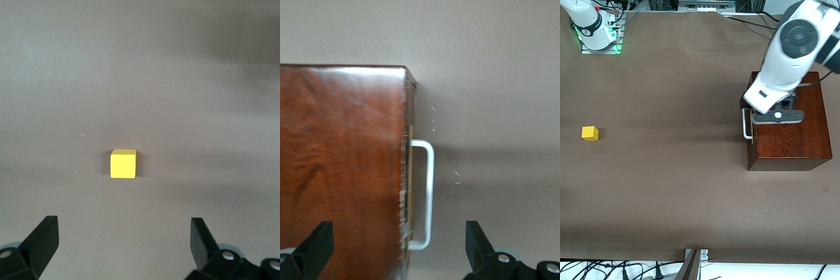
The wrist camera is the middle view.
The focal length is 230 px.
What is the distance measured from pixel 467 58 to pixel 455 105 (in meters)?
0.092

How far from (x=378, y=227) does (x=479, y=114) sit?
0.292 m

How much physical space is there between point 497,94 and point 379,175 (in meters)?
0.299

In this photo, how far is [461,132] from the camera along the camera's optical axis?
45.8cm

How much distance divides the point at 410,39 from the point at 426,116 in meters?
0.149

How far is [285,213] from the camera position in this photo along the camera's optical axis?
0.899 ft

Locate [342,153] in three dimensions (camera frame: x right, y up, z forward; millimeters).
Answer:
(-90, -16, 258)

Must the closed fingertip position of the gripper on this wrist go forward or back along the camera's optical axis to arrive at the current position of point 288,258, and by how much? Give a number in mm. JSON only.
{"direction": "back", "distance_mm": 57}

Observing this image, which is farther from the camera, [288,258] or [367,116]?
[367,116]

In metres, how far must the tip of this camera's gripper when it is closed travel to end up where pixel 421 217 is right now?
0.346

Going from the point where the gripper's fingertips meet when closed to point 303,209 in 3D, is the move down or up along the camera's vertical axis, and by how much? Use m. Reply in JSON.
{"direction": "down", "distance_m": 0.022}

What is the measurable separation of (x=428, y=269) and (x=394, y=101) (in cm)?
43.5

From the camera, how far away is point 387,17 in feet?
1.400

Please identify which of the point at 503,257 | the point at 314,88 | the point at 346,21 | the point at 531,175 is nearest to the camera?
the point at 503,257

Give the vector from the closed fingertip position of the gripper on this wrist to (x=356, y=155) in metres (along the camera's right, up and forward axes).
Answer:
(-0.059, 0.046, 0.095)

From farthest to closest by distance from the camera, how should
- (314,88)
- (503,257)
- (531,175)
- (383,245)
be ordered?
(531,175) > (383,245) > (314,88) > (503,257)

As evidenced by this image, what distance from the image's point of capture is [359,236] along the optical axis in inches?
10.89

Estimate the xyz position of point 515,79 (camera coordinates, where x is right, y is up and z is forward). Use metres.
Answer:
(0.183, 0.116, 0.438)

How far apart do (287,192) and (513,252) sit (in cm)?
46.9

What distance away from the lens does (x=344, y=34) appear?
1.425 ft

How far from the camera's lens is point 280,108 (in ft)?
0.824

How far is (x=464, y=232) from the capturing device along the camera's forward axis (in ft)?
1.625

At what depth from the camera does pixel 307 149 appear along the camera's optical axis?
0.259 metres

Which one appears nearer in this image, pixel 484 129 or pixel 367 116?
pixel 367 116

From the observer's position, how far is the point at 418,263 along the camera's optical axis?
513 millimetres

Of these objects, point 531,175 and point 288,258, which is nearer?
point 288,258

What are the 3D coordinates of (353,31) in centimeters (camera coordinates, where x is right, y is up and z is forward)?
(-12.9, 21.0, 43.3)
